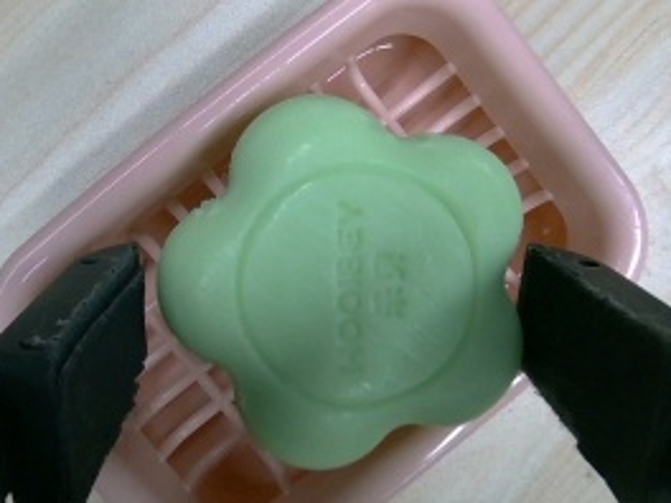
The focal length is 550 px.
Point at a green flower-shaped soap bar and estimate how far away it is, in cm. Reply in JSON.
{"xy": [331, 290], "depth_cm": 8.7}
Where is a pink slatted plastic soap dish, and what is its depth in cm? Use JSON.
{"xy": [410, 46], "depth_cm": 12.6}
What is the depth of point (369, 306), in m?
0.088
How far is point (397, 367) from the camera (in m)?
0.088
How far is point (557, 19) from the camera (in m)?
0.140
